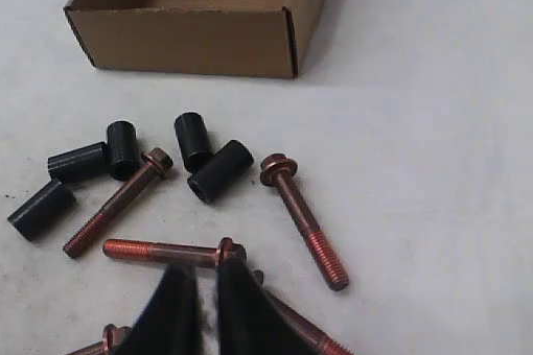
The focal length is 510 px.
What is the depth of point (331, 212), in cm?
25.9
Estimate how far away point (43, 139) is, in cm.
33.8
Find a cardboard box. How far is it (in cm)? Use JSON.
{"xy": [183, 12], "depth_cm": 29.4}
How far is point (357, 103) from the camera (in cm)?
29.8
